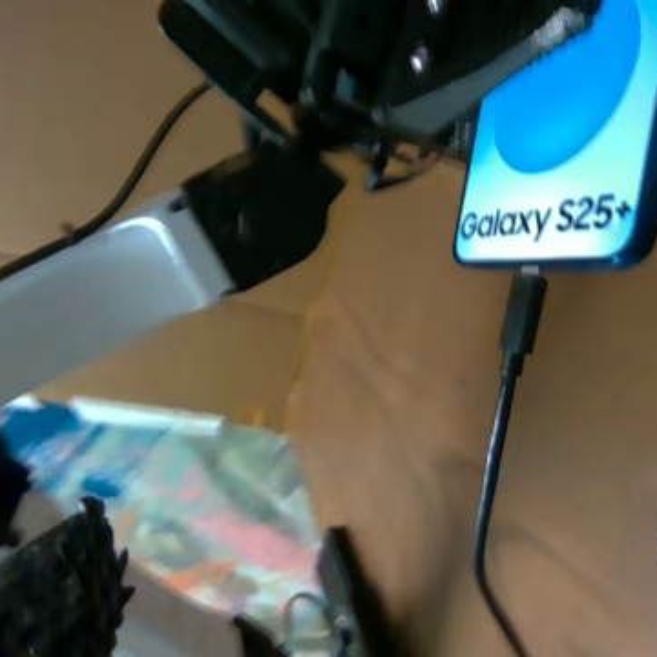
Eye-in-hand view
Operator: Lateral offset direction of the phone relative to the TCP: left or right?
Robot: From what I can see, right.
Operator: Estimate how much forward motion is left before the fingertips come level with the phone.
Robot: Something like 9.4 cm.
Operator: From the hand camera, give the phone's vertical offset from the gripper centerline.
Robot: Should be 5.6 cm up.
